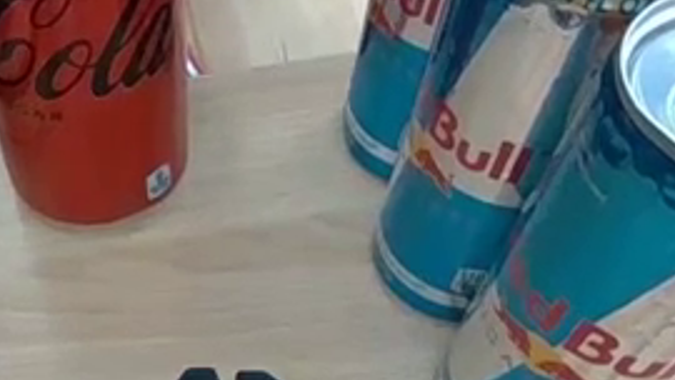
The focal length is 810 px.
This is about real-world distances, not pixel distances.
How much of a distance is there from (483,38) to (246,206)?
12.4cm

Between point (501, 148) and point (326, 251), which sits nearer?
point (501, 148)

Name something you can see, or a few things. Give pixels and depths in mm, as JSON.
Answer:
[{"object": "raised light-wood shelf", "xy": [246, 303], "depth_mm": 270}]

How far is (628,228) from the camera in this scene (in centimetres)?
16.2

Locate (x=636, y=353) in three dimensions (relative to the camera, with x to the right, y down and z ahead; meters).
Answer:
(0.060, 0.034, 0.181)

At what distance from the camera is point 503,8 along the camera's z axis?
0.608 ft

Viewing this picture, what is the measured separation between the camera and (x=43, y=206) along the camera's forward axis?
264 millimetres

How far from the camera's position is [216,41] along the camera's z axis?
0.554 meters

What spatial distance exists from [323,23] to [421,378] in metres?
0.359

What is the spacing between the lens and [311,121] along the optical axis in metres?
0.321

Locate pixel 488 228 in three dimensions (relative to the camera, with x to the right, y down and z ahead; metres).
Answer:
(0.039, 0.011, 0.233)

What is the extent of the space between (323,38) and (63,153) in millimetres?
346

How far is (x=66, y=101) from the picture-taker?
0.222 m

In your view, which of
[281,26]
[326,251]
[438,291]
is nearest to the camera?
[438,291]

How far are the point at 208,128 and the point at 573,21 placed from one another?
0.164m

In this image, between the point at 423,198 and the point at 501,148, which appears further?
the point at 423,198

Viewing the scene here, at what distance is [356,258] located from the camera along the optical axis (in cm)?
28.6

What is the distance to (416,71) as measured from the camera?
0.265 m
